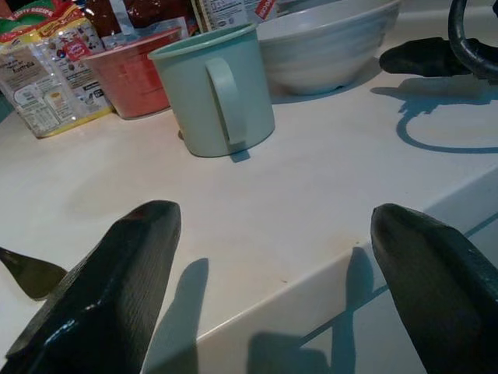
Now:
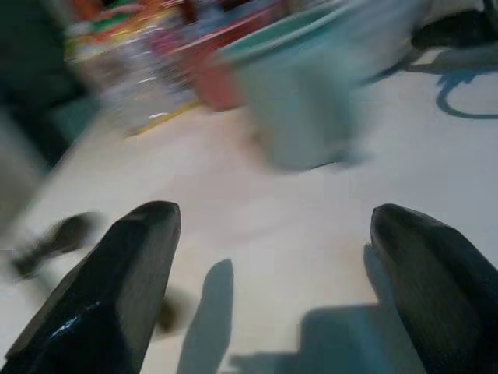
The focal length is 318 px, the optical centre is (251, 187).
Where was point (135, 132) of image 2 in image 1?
[44, 136]
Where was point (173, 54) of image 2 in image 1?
[83, 63]
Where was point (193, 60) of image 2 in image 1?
[102, 69]
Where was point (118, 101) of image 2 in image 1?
[25, 104]
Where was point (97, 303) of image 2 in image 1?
on the gripper
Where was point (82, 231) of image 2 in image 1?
out of view
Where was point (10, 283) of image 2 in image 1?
out of view
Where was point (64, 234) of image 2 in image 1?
out of view
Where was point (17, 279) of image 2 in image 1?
out of view
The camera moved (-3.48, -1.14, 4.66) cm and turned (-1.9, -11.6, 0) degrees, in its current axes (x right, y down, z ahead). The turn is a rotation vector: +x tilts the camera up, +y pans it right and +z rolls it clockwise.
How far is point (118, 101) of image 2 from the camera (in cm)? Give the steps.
Match in image 1: (25, 104)
Lens distortion: small
Corrected for the turn = (25, 104) rotated by (1.9, 11.6, 0) degrees = (109, 102)
Disparity in x = 109 - 118 = -9 px, too small to triangulate
Depth by eye: about 43.1 cm
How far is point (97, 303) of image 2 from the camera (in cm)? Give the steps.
Match in image 1: it moves with the camera, so can't triangulate
Depth by eye: about 5.9 cm
